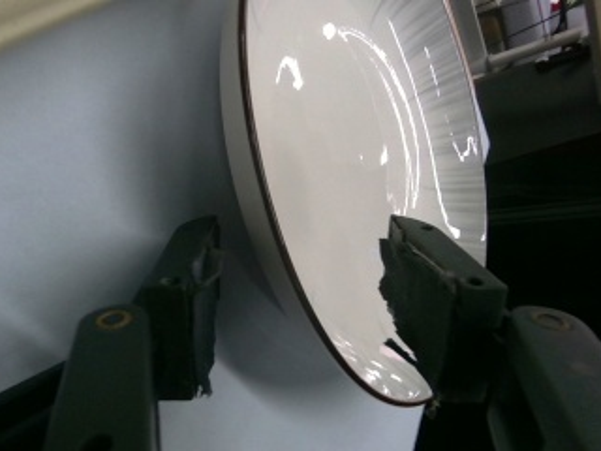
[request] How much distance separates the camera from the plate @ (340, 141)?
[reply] 16.8 centimeters.
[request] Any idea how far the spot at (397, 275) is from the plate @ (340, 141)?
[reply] 8.7 centimeters.
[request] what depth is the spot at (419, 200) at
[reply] 21.6 centimeters.
